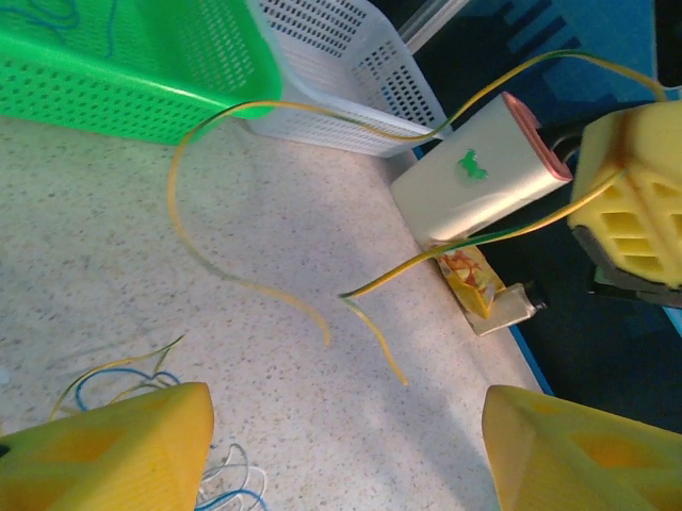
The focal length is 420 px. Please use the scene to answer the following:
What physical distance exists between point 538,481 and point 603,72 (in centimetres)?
73.5

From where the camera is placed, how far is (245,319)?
34.1 cm

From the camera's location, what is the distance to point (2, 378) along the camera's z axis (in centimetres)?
21.8

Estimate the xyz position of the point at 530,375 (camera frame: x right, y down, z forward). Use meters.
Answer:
(0.300, 0.191, 0.654)

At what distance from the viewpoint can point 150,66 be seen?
15.55 inches

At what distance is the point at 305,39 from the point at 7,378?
0.58 meters

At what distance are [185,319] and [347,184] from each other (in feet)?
1.01

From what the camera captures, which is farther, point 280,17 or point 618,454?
point 280,17

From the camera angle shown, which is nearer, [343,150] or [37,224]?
[37,224]

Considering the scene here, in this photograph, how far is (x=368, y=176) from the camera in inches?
23.64

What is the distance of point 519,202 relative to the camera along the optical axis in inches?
21.62

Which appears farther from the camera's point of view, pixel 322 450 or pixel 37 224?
pixel 322 450

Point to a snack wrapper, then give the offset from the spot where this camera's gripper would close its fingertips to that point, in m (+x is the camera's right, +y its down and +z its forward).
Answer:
(469, 279), offset (0.176, 0.000, 0.480)

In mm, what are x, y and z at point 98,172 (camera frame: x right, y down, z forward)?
(-184, -62, 313)

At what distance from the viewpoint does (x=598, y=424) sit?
7.1 centimetres

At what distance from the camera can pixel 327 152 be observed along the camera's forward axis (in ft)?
1.82

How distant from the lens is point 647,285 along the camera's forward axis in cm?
13.7

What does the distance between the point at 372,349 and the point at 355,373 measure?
0.04 m
